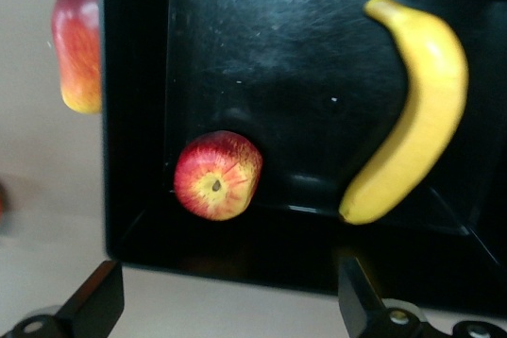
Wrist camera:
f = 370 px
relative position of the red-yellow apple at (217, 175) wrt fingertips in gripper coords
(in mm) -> Left: 19 mm, up: 17 mm and forward: 116 mm.
